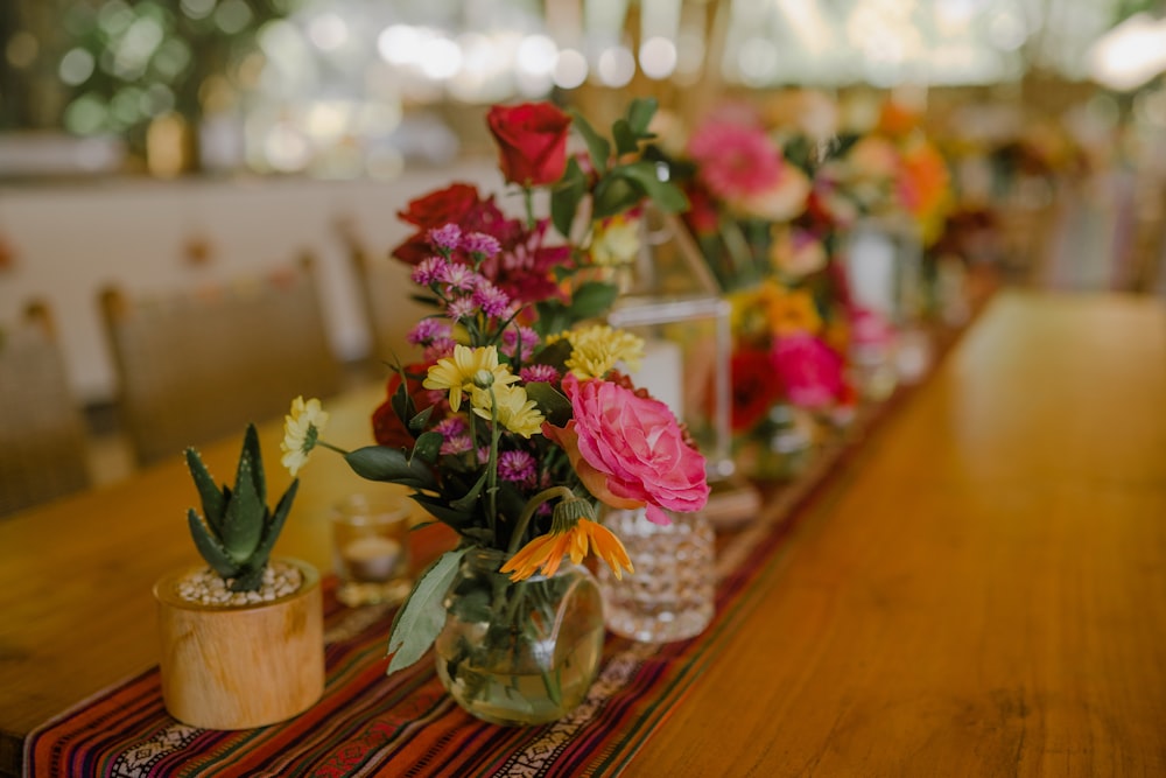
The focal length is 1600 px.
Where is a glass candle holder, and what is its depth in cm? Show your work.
Location: (661, 576)
Opposite edges: (651, 642), (671, 512)
Span in the image = √((671 - 651)² + (642 - 512)²) = 132 px
Real span ≈ 8.5 cm
Depth = focal length · real span / span in the image = 1600 · 8.5 / 132 = 103.0 cm
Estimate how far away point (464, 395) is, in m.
0.837
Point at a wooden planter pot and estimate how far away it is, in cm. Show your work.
Location: (241, 656)
Opposite edges: (161, 666), (323, 645)
Span in the image = √((323 - 161)² + (666 - 645)²) = 163 px
Real span ≈ 9.1 cm
Depth = focal length · real span / span in the image = 1600 · 9.1 / 163 = 89.3 cm
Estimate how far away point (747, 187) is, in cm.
140.2
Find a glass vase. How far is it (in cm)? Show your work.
Location: (519, 640)
Opposite edges: (435, 643), (603, 638)
Span in the image = √((603 - 435)² + (643 - 638)²) = 168 px
Real span ≈ 9.3 cm
Depth = focal length · real span / span in the image = 1600 · 9.3 / 168 = 88.6 cm
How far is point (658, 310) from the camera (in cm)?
119.4
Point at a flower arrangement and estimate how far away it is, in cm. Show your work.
Location: (521, 386)
Opposite edges: (475, 694), (559, 111)
Span in the image = √((559 - 475)² + (694 - 111)²) = 589 px
Real span ≈ 31.8 cm
Depth = focal length · real span / span in the image = 1600 · 31.8 / 589 = 86.4 cm
